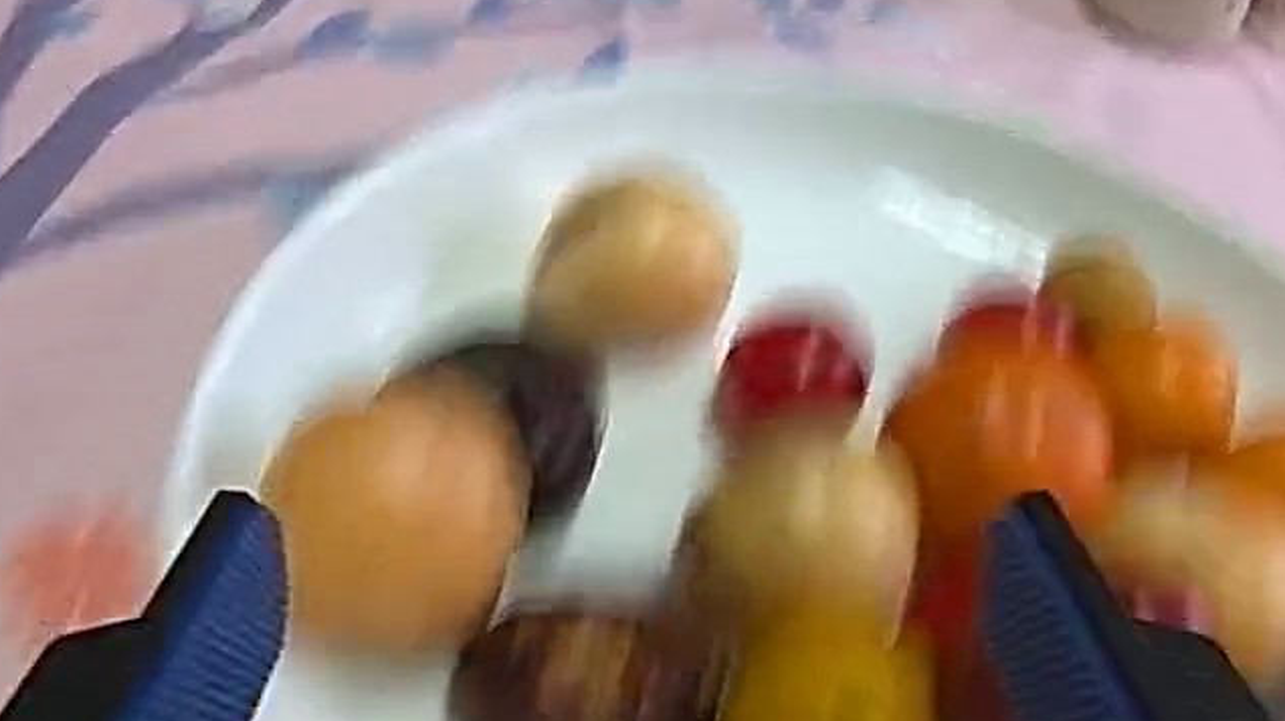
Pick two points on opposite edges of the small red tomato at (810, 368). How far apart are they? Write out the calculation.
True span ≈ 2.9 cm
Opposite edges: (716, 382), (864, 361)
Span in the image = √((864 − 716)² + (382 − 361)²) = 149 px
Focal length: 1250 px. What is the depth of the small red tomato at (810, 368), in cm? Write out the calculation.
Depth = focal length × true span / span in the image = 1250 × 2.9 / 149 = 24.3 cm
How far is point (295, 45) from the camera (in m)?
0.348
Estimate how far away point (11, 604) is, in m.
0.199
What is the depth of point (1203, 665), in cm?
8.4
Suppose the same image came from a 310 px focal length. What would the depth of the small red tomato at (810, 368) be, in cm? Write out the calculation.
Depth = focal length × true span / span in the image = 310 × 2.9 / 149 = 6.0 cm
